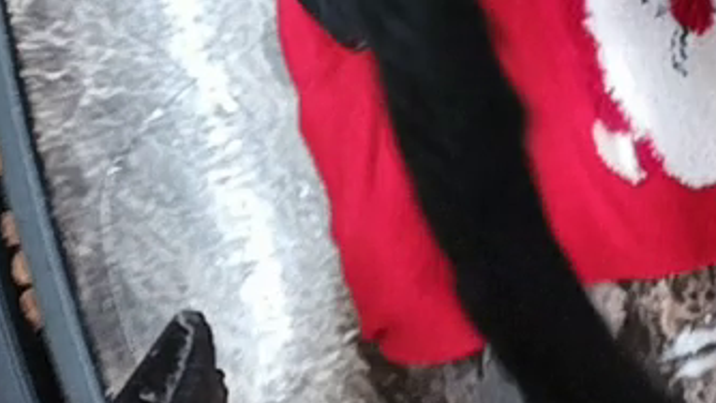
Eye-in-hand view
What lateral correction lines the TCP up with the bright red soft fabric sock? Reply in plain English.
2.4 in right, roughly.
After going 3 in forward, am I still short of the bright red soft fabric sock? True or false?
False
